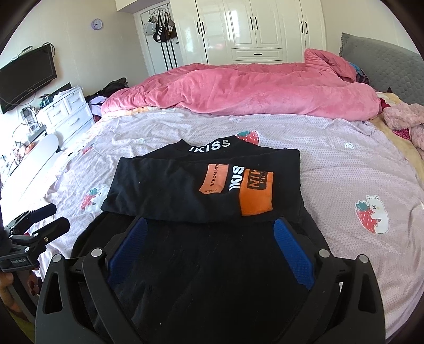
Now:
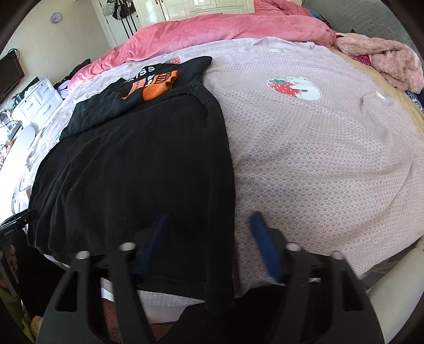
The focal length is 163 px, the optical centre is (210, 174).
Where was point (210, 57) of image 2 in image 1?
[298, 151]
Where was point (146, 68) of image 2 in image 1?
[220, 141]
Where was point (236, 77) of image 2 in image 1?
[330, 196]
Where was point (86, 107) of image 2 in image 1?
[140, 178]
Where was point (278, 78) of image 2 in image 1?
[360, 198]
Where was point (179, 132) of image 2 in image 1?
[302, 290]
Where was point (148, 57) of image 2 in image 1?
[209, 112]
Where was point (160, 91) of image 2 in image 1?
[263, 209]
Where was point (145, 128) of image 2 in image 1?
[259, 273]
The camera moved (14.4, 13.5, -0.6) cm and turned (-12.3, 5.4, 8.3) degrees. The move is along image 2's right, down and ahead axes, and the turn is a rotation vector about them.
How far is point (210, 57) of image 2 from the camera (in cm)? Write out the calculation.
Same point in image 1: (298, 151)
Lens distortion: too large to triangulate
Estimated depth ~ 30.7 cm
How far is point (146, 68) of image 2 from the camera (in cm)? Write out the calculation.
Same point in image 1: (220, 141)
Lens distortion: too large to triangulate
Estimated depth ~ 34.3 cm
